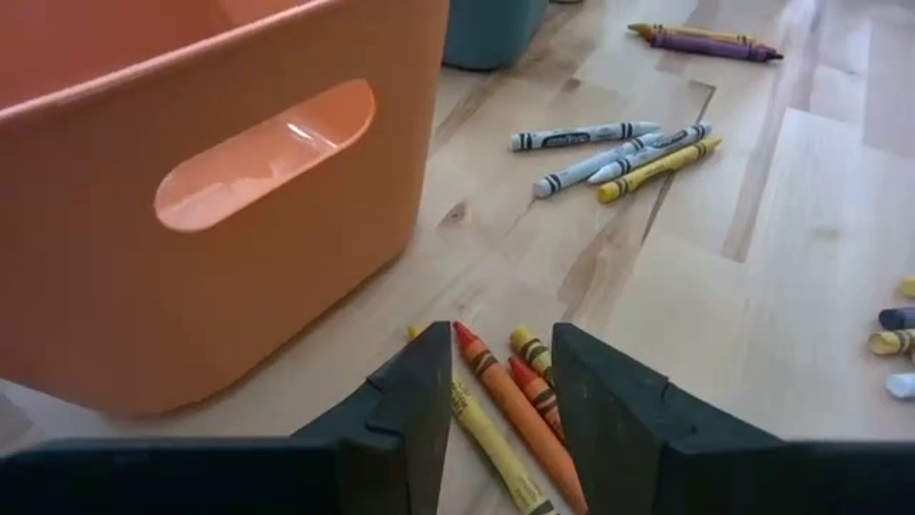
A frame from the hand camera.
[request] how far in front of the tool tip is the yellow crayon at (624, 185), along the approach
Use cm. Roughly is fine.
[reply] 13 cm.
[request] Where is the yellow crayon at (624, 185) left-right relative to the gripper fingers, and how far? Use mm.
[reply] Right: 71 mm.
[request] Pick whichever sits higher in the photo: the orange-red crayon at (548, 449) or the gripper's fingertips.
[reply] The gripper's fingertips.
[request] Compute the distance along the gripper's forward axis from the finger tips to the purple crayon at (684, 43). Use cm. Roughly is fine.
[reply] 27 cm.
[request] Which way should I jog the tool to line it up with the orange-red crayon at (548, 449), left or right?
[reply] Right.
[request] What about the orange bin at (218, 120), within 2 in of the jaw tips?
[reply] No.
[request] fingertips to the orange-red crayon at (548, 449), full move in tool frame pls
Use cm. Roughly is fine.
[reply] Right: 2 cm; down: 5 cm; forward: 2 cm.
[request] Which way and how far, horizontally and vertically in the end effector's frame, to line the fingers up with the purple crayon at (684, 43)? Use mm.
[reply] Right: 152 mm; up: 91 mm.
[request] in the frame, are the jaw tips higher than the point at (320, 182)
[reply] No.
